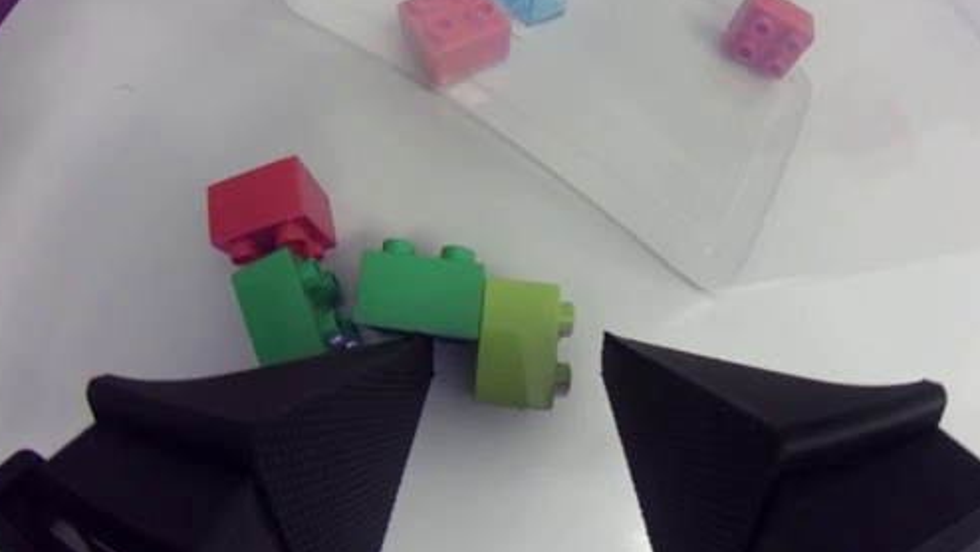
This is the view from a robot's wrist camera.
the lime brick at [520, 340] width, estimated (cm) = 1.9
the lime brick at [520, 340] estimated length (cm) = 3.1
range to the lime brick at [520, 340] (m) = 0.106
